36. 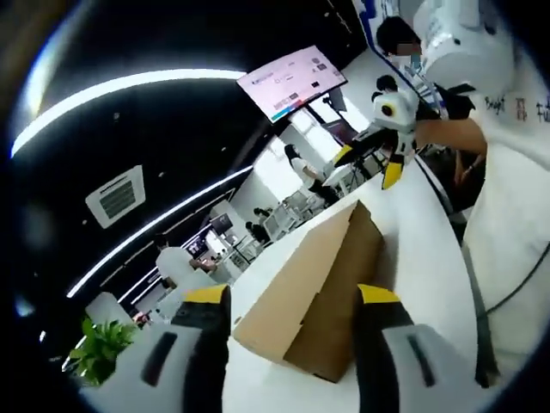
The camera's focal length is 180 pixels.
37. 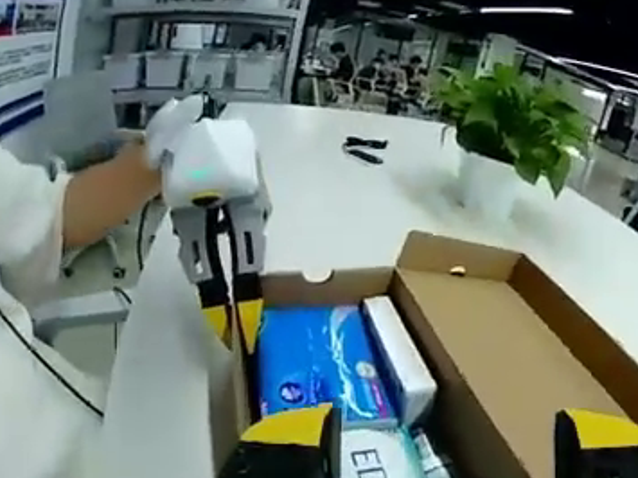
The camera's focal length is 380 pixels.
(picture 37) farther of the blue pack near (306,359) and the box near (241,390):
The blue pack
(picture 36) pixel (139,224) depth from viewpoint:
285.2 cm
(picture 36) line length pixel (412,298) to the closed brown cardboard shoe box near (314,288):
13.0 cm
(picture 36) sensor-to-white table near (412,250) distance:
23.3 cm
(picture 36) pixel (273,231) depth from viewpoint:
336.2 cm
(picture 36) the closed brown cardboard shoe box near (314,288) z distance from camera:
19.5 cm
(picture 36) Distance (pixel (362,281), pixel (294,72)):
110.5 cm
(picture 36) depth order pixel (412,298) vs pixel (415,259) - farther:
Pixel (415,259)
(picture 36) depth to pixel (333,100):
148.2 cm
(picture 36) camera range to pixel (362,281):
23.2 cm
